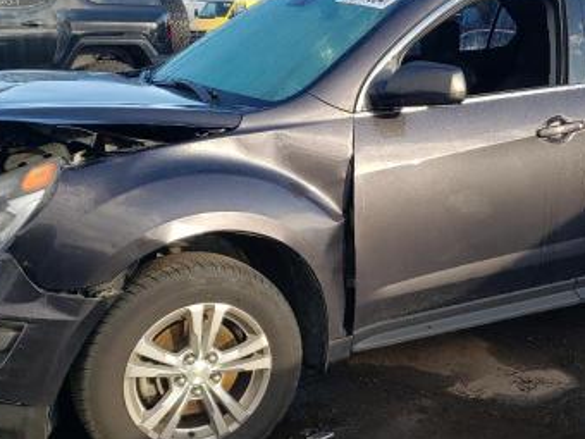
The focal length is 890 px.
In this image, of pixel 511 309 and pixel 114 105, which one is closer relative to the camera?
pixel 114 105

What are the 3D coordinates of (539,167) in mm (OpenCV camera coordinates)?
(1065, -224, 3771)

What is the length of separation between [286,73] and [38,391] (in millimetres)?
1612

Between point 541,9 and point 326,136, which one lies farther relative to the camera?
point 541,9

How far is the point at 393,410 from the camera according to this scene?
3780 mm

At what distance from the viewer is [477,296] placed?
12.5ft

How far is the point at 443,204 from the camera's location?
3565mm

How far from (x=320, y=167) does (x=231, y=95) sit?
2.03 feet

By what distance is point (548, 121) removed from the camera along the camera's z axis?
3784 mm

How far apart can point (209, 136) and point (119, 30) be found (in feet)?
28.6

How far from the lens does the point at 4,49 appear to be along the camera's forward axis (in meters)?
11.2

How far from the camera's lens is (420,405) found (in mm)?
3821

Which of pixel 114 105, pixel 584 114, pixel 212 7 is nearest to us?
pixel 114 105

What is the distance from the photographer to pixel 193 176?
10.3 ft

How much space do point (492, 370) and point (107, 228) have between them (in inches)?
82.0

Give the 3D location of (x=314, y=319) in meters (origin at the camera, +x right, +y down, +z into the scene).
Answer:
(0.09, 0.39, 3.47)

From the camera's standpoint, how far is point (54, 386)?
9.87 ft

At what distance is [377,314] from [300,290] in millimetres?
345

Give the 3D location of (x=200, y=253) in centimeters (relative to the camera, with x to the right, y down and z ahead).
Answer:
(-33, 13, 323)

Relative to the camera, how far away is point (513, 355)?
14.3 feet

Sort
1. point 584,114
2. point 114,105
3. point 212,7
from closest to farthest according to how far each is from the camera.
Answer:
1. point 114,105
2. point 584,114
3. point 212,7

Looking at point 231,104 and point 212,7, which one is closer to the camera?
point 231,104

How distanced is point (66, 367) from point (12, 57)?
901 centimetres
